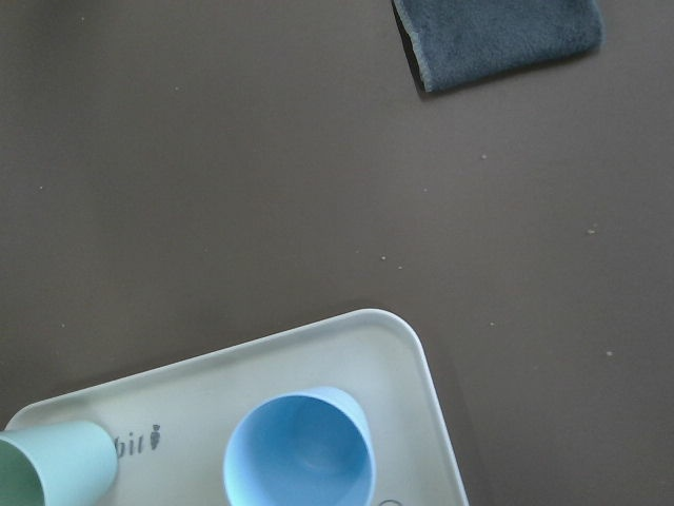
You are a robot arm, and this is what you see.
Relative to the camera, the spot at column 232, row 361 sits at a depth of 335 mm.
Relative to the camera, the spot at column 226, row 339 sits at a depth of 340 mm.
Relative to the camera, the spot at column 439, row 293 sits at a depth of 323 mm.
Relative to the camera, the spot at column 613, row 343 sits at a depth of 304 mm.
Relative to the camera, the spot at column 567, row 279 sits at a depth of 312 mm.
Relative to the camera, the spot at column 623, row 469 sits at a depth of 295 mm.
